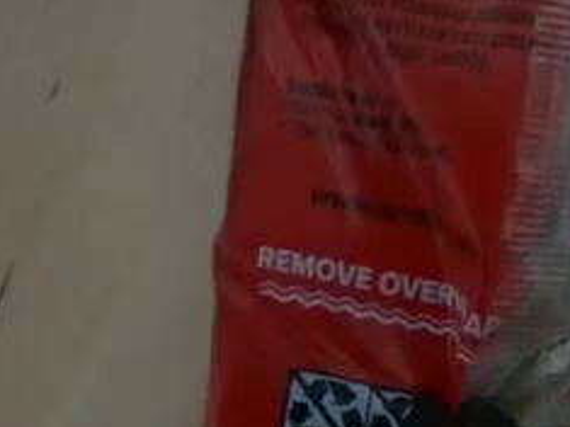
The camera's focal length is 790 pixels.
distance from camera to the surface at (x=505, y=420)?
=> 9.2cm
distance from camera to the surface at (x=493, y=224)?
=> 10.2cm
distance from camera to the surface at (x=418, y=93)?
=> 10.4cm
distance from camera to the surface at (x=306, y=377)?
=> 10.6cm
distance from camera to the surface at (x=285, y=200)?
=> 10.8cm
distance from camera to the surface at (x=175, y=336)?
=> 12.7cm
